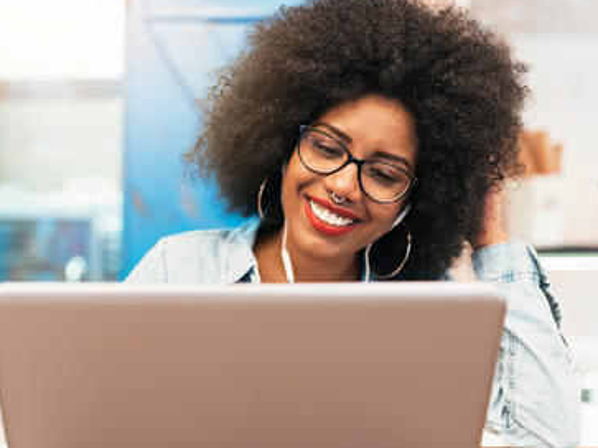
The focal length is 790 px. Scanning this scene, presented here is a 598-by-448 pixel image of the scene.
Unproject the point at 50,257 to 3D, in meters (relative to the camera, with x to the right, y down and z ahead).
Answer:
(-1.63, 0.22, 5.07)

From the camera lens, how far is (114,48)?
4921 mm

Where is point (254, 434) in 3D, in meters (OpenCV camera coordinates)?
(-0.04, 0.18, 0.66)

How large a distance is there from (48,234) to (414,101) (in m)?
4.09

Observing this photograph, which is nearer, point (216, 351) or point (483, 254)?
point (216, 351)

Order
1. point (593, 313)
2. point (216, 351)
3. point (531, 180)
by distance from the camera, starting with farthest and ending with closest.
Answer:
point (593, 313), point (531, 180), point (216, 351)

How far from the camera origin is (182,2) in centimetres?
271

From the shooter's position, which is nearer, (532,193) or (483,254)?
(483,254)

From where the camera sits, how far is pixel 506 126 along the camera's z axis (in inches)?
58.0

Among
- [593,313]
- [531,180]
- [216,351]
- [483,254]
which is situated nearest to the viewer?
[216,351]

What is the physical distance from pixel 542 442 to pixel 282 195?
27.4 inches

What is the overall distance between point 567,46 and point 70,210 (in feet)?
10.7

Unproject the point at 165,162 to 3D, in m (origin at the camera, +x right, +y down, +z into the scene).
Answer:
(-0.46, -0.21, 2.71)

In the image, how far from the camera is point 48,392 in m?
0.64

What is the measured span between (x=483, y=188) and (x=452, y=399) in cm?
82

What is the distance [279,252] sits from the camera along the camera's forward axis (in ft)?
5.18

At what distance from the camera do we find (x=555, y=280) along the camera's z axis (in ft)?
16.0

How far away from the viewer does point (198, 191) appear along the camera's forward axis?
2702 mm

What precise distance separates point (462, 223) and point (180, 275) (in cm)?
54

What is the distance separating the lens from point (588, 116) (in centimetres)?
491

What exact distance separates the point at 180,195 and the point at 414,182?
146 centimetres

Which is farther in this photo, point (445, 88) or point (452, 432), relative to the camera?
point (445, 88)

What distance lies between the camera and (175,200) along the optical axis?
2.72 metres
